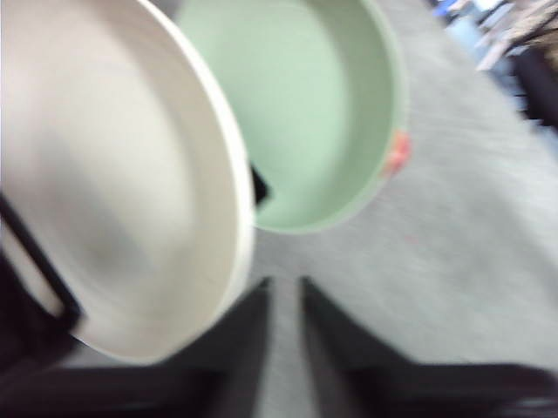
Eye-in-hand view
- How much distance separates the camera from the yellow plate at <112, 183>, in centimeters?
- 22.3 centimeters
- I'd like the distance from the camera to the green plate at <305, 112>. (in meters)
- 0.299 meters
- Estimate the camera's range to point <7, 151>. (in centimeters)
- 23.2 centimeters
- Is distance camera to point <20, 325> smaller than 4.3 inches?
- no
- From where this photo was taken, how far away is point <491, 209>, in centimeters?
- 55.6 centimeters
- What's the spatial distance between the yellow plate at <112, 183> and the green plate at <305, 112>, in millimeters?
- 148 millimeters
